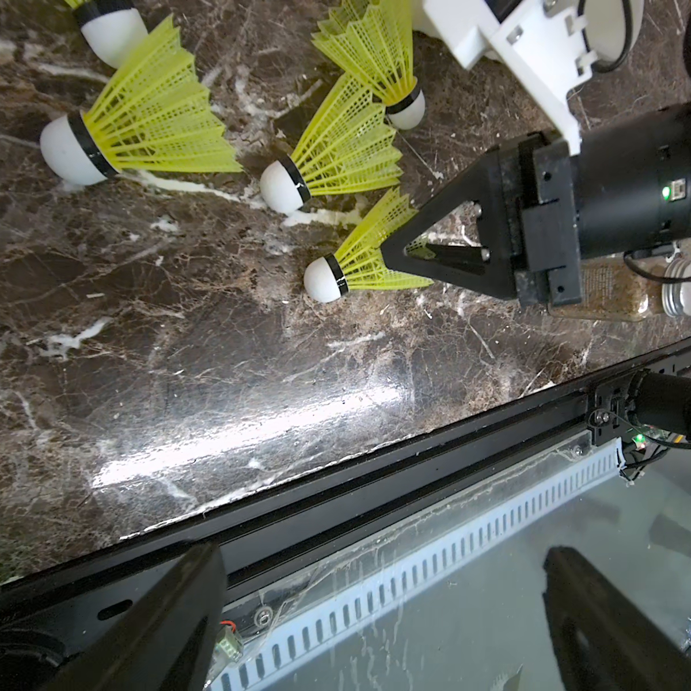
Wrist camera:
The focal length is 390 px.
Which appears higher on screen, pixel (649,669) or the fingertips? the fingertips
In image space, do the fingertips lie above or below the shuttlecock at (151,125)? below
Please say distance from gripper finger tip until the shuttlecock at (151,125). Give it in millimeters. 188 mm
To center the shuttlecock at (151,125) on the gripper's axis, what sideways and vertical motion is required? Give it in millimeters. 101 mm to the left; 92 mm up
